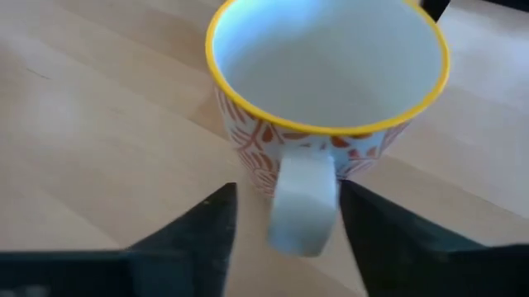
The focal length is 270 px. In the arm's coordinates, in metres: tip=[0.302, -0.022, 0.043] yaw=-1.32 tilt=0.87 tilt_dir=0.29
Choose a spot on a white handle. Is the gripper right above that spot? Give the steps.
White handle: at (303, 202)
Where the gripper would land: (290, 194)
Error right in the image ≈ 0.003 m
Error up in the image ≈ -0.011 m
Image right, in the arm's axes = (cos(yaw), sin(yaw)) = (cos(-1.32), sin(-1.32)) = (0.248, -0.969)
Image up, in the arm's axes = (-sin(yaw), cos(yaw)) = (0.969, 0.248)
Move = error right × image right + error up × image up = 0.003 × (0.248, -0.969) + (-0.011) × (0.969, 0.248) = (-0.010, -0.006) m
New position = tip + move = (0.302, -0.022) + (-0.010, -0.006) = (0.292, -0.028) m
Length of the move = √((-0.010)² + (-0.006)²) = 0.012 m
Lined up (within 0.02 m)? 0.012 < 0.02, so yes
